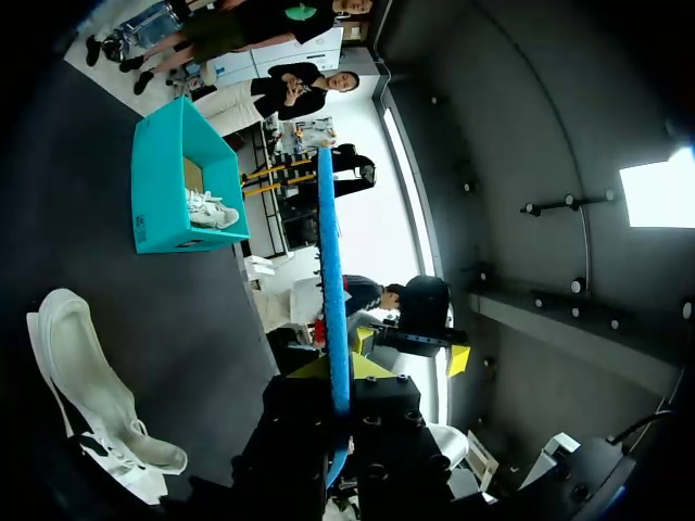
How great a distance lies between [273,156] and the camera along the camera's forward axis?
2.671m

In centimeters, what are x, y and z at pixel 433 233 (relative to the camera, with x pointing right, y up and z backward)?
(121.2, 43.9, -296.6)

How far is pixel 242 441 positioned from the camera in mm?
438

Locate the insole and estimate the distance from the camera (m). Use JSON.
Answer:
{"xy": [331, 272], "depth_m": 0.078}

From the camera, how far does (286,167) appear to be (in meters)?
2.496

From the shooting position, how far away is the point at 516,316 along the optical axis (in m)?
1.993

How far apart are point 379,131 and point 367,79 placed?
3.008 ft

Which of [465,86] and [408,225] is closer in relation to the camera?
[465,86]

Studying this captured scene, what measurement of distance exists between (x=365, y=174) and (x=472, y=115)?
1759 mm

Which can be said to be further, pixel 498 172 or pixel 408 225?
pixel 408 225

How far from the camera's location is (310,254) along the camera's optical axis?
308.9 centimetres

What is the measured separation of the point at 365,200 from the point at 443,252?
135.3cm

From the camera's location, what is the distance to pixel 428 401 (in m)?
3.547

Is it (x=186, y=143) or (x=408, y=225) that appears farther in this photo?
(x=408, y=225)

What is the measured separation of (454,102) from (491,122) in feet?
2.637

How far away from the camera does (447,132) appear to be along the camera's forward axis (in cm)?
283.7

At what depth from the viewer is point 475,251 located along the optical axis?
120.60 inches

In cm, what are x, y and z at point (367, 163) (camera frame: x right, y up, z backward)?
(23.1, 106.8, -221.6)
